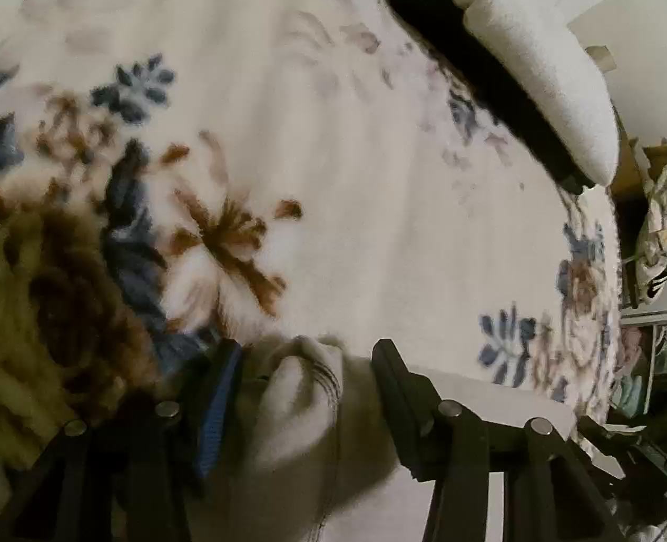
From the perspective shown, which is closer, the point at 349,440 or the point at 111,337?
the point at 111,337

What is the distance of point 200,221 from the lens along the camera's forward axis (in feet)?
0.338

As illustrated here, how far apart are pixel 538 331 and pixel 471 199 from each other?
12.7 centimetres

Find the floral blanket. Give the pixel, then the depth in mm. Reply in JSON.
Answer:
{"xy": [249, 89], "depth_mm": 116}

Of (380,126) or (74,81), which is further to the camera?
(380,126)

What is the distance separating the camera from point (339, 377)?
10.8cm

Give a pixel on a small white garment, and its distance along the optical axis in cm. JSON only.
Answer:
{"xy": [302, 421], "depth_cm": 9.8}

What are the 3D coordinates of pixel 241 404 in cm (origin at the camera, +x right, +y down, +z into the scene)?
(-3.1, 4.7, 10.1)

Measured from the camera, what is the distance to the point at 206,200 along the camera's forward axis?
10.5 centimetres

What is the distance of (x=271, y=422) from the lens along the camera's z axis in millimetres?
96

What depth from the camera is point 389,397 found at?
0.098 m

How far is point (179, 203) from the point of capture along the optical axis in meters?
0.099

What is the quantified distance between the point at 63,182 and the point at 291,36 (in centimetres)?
12.7

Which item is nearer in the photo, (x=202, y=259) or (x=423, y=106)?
(x=202, y=259)

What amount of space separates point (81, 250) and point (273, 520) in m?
0.110

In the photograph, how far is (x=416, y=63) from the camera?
0.595ft

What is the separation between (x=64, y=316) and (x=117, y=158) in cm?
5.7

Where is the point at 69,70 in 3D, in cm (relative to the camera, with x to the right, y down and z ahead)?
(-10.1, -7.9, 7.4)

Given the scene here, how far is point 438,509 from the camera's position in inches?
1.87
